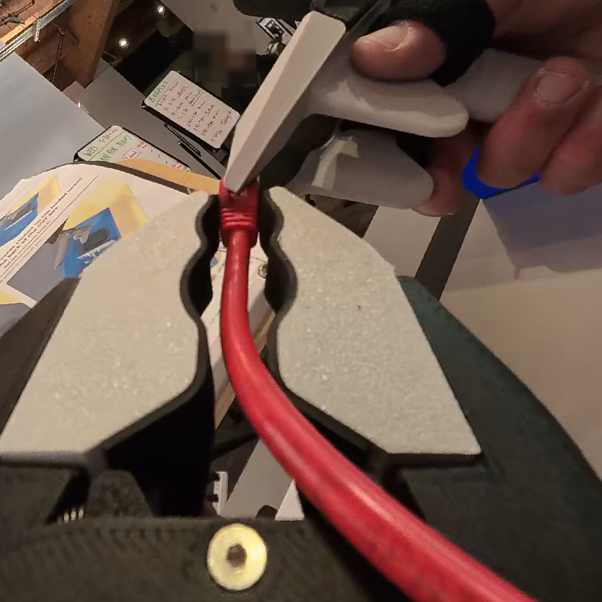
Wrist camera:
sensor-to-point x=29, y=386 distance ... 6.9 cm
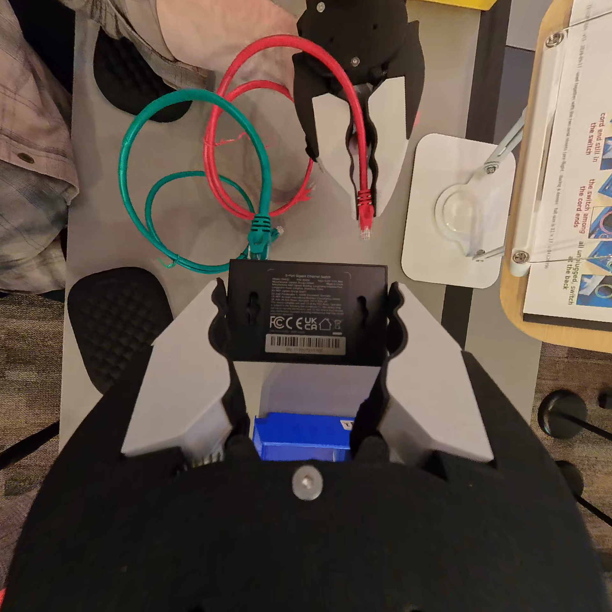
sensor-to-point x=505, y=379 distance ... 44.0 cm
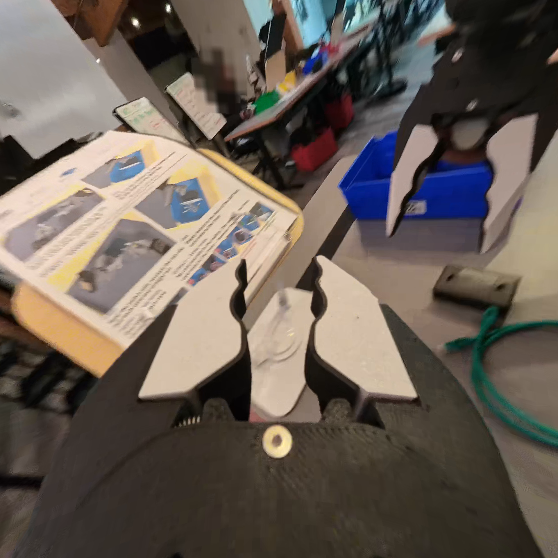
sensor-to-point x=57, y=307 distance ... 26.6 cm
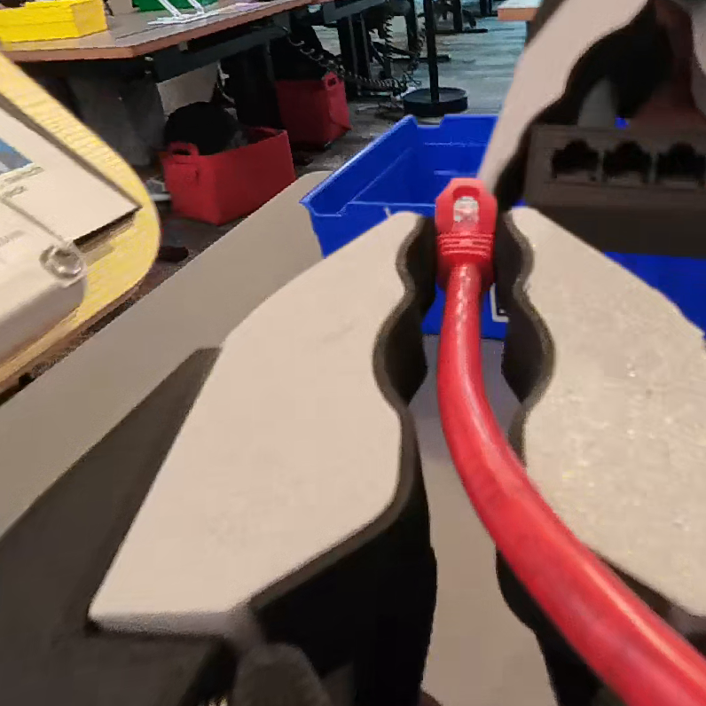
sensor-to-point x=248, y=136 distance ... 289.8 cm
